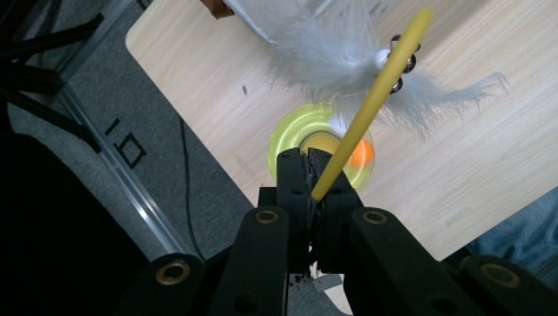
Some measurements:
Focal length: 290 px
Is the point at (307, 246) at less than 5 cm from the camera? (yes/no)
no

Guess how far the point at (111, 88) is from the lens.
roughly 125.1 cm

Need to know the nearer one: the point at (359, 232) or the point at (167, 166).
the point at (359, 232)

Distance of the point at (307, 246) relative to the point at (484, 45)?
roughly 42.5 cm

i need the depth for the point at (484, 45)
roughly 37.2 cm

